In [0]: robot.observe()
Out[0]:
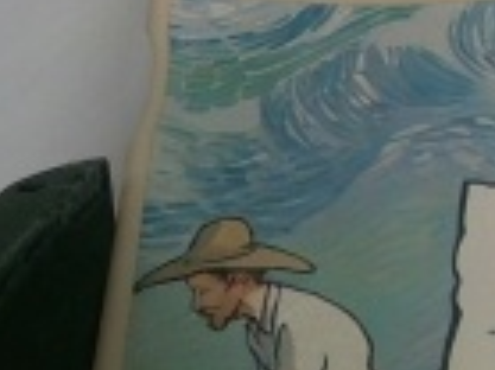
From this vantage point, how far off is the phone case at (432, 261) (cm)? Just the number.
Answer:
8.1
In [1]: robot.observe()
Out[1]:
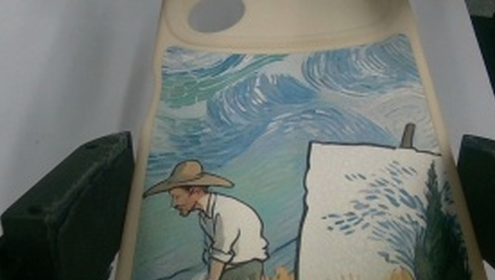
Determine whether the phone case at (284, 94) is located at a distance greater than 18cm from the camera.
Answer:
No
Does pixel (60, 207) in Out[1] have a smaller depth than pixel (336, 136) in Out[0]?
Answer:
Yes
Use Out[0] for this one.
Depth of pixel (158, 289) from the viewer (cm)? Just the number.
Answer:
8.6
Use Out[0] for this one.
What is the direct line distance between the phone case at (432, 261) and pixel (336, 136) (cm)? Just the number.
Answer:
1.9
